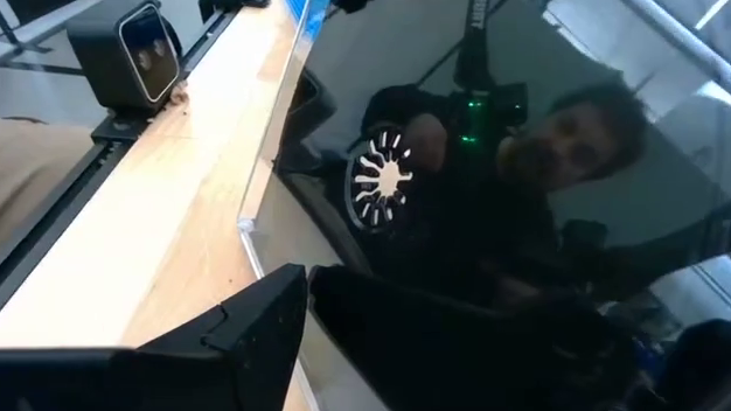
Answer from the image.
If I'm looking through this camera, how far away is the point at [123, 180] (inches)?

Close to 7.2 inches.

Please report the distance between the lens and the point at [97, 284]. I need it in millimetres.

Roughly 142 millimetres.

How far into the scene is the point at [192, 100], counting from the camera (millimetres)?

Estimated at 236 millimetres.

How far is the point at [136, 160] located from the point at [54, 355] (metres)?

About 0.185 metres, straight-line.

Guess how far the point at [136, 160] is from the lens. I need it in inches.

It's 7.6 inches away.

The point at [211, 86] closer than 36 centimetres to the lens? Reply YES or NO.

YES

